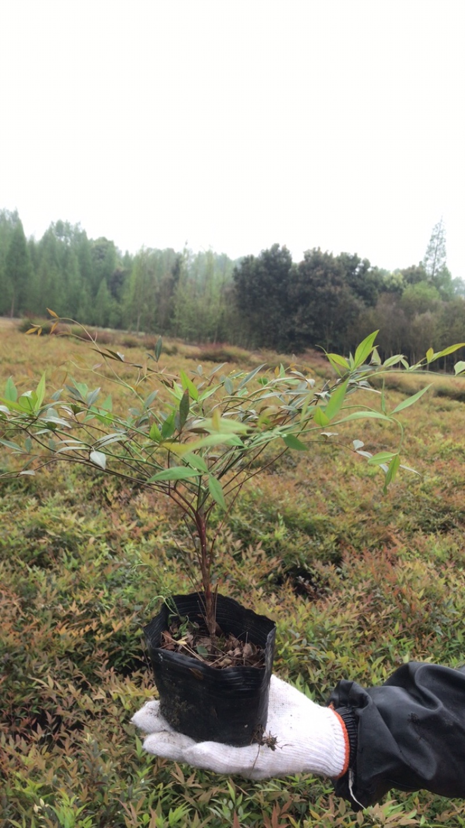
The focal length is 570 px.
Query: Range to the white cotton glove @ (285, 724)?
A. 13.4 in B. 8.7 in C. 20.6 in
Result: C.
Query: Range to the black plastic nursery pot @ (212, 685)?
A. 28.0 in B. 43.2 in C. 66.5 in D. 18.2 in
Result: D.
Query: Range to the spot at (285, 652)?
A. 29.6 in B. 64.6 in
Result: A.
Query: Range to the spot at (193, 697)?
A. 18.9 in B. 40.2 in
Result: A.
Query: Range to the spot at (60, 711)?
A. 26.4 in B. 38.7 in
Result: A.
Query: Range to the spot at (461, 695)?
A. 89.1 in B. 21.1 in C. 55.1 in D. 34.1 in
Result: B.
